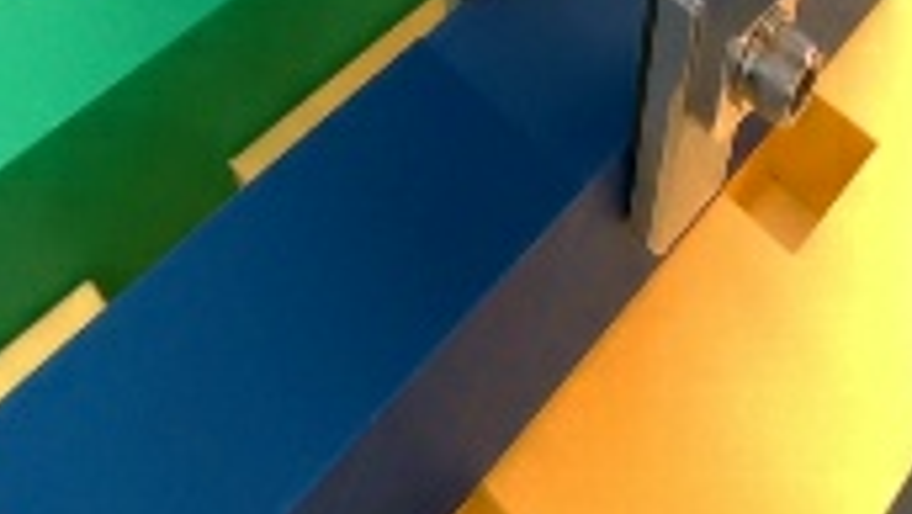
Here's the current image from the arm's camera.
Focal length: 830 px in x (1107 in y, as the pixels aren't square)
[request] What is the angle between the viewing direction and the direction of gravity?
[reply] Around 36 deg.
